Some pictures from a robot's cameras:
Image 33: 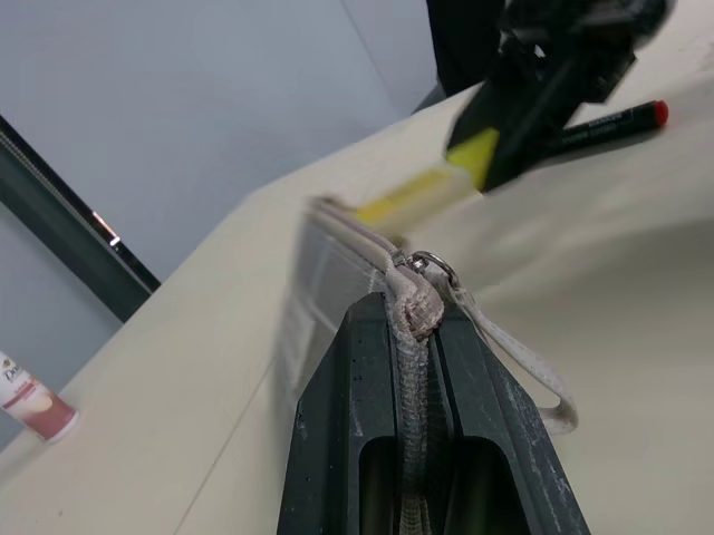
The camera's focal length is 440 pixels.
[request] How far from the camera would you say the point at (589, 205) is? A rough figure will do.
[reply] The depth is 27 cm.
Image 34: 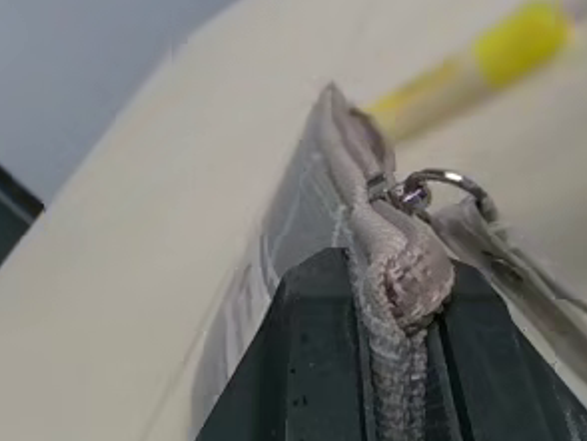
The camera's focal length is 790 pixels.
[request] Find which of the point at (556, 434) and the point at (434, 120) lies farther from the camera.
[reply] The point at (434, 120) is farther.
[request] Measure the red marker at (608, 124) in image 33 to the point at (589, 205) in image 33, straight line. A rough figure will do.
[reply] The distance is about 8 cm.
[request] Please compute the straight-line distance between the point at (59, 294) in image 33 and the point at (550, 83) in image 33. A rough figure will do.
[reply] Just about 93 cm.
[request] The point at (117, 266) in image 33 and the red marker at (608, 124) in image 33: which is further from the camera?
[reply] The point at (117, 266) in image 33 is further away.
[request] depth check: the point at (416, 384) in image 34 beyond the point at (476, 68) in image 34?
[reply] No.
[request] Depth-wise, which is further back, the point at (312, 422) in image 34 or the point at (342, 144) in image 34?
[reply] I'd go with the point at (342, 144) in image 34.
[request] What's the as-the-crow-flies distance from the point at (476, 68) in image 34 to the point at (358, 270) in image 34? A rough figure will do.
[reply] I get 26 cm.
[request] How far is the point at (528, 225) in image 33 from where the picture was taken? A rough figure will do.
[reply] 29 cm or so.
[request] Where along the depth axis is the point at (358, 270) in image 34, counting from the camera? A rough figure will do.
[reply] The camera is 8 cm from the point at (358, 270) in image 34.
